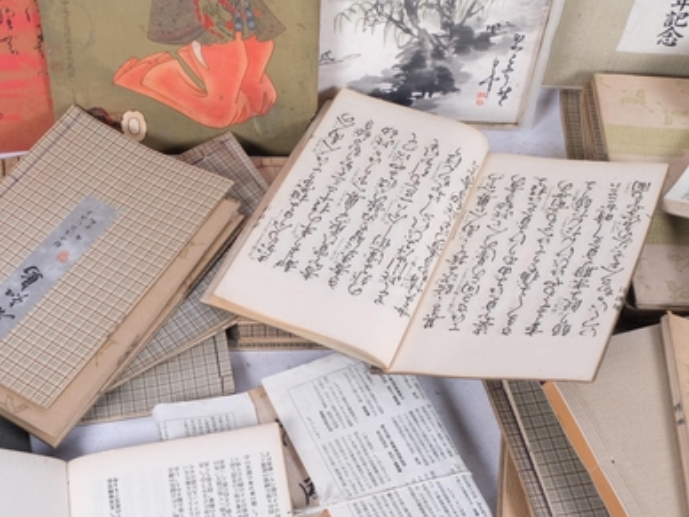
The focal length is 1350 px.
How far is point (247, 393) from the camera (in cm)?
107.7
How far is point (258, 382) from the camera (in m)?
1.10
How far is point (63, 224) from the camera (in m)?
1.08
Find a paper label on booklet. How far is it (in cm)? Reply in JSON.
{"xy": [36, 276], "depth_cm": 105.8}
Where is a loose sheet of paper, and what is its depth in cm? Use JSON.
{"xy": [393, 485], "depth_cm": 103.8}
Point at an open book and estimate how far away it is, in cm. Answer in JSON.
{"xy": [439, 249], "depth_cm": 106.9}
